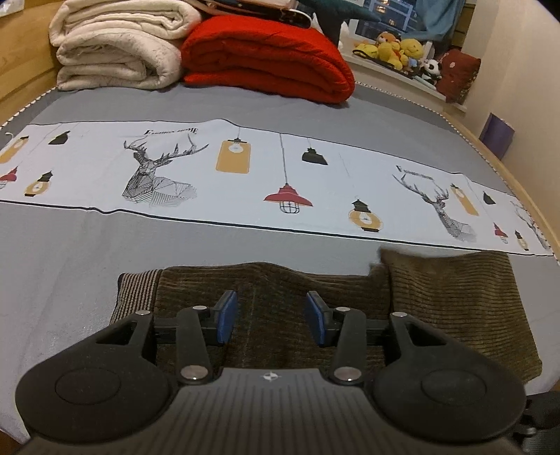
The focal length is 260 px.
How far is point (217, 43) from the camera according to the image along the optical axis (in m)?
0.611

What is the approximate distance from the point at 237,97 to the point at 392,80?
0.997m

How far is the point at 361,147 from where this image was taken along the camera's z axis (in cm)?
62.1

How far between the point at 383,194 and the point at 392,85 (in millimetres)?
1108

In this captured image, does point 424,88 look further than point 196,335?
Yes

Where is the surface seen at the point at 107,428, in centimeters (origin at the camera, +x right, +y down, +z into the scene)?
(-3.4, 4.0, 3.4)

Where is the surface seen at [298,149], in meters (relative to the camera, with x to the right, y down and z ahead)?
(0.054, -0.183, 0.545)

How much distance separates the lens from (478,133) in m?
1.142

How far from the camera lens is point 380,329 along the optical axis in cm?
9.2

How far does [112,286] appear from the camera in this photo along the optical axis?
25.9cm

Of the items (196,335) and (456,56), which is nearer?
(196,335)

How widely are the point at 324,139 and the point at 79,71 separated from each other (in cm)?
88.7

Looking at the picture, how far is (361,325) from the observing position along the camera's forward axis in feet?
0.288

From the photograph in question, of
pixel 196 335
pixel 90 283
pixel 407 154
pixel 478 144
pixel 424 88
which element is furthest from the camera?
pixel 424 88

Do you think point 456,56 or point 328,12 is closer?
point 328,12

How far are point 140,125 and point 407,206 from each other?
2.028ft

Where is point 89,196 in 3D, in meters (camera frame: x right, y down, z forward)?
(-0.294, -0.060, 0.342)

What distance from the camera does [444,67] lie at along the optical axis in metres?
1.135

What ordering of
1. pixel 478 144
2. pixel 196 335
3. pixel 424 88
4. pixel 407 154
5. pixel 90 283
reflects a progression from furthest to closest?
pixel 424 88
pixel 478 144
pixel 407 154
pixel 90 283
pixel 196 335

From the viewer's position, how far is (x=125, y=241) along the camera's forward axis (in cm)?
30.4

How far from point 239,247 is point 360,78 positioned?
129.8 cm

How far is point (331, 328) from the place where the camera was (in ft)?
0.311

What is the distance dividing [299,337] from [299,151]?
40.5 cm
